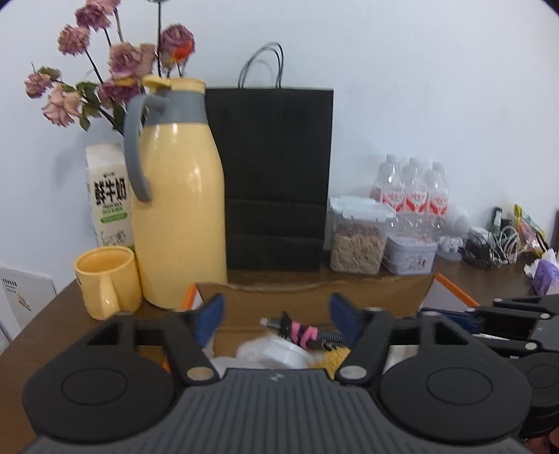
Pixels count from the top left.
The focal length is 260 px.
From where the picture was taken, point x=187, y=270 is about 33 centimeters away.
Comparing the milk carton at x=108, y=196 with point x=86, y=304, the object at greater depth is the milk carton at x=108, y=196.
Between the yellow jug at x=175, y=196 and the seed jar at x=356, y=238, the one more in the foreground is the yellow jug.
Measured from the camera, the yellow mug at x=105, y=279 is 26 centimeters away.
